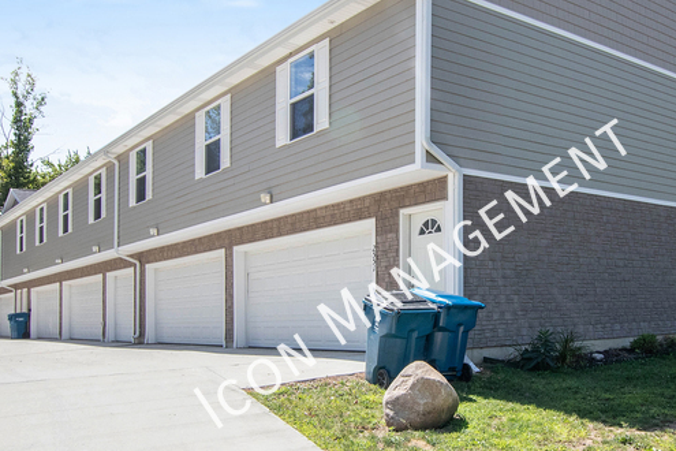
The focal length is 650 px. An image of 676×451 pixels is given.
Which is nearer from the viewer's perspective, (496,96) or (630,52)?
(496,96)

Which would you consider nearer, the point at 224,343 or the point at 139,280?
the point at 224,343

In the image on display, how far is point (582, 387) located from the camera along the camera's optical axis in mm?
7205

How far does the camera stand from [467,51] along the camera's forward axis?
29.4ft

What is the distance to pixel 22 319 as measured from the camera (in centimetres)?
2780

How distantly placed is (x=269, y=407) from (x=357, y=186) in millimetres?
4126

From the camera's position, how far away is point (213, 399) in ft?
21.9

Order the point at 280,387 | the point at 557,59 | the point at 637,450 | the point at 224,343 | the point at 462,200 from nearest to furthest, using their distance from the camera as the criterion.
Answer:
the point at 637,450
the point at 280,387
the point at 462,200
the point at 557,59
the point at 224,343

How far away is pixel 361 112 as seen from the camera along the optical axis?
31.3 feet

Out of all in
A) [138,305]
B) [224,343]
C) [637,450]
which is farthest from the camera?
[138,305]

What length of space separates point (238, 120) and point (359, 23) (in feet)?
13.2

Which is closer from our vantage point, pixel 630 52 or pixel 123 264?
pixel 630 52

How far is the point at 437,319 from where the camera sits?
729 cm

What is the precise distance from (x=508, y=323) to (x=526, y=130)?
9.37 ft

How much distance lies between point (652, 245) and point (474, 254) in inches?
169

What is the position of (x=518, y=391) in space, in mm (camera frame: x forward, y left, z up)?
(7006, -2027, -1859)

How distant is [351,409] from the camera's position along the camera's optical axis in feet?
20.3

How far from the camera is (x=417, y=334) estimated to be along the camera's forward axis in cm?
715

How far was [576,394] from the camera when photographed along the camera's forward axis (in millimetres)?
6815

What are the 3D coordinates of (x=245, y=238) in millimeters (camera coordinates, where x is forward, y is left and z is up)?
(13242, 1790, -280)

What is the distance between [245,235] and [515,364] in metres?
6.45

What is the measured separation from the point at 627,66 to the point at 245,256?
26.4 ft

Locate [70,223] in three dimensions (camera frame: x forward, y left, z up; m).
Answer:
(22.34, 8.55, 0.00)
